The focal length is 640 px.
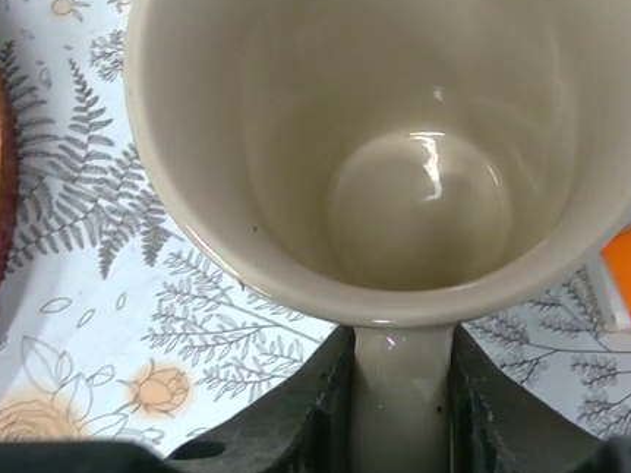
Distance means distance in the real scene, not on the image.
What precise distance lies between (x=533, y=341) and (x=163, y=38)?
0.613 feet

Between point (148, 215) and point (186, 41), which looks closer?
point (186, 41)

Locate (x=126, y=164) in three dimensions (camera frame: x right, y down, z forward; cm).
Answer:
(-7.7, -3.0, 27.7)

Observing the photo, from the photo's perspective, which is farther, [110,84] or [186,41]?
[110,84]

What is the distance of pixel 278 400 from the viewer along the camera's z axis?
0.10 m

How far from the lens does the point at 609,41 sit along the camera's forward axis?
11.5 centimetres

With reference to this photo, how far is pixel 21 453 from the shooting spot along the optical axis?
0.118 ft

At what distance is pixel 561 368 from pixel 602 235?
0.521ft

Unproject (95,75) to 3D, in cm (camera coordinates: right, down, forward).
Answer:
(-9.2, -6.9, 28.8)

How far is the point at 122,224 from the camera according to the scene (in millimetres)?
272

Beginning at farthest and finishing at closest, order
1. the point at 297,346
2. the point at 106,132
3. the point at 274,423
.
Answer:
1. the point at 106,132
2. the point at 297,346
3. the point at 274,423

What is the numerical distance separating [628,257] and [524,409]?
150 millimetres

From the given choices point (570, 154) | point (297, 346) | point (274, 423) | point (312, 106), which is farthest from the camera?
point (297, 346)

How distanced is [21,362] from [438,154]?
188 millimetres

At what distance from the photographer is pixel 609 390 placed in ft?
0.76

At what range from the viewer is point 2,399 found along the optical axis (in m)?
0.26

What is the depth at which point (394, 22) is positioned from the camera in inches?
5.89

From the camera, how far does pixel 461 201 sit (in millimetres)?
171

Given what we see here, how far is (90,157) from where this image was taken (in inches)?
11.03

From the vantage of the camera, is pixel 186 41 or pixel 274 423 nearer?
pixel 274 423

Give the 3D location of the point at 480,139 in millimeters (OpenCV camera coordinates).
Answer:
(46, -27, 170)

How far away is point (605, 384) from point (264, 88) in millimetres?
180
